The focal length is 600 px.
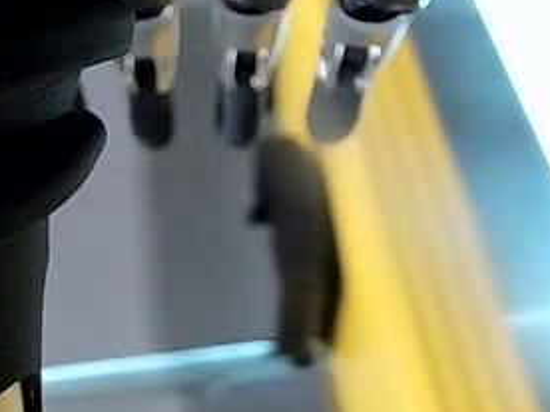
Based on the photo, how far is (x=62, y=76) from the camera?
60 mm

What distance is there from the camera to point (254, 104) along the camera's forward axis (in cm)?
18.0

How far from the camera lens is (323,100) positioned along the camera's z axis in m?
0.185

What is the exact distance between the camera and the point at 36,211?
61 mm
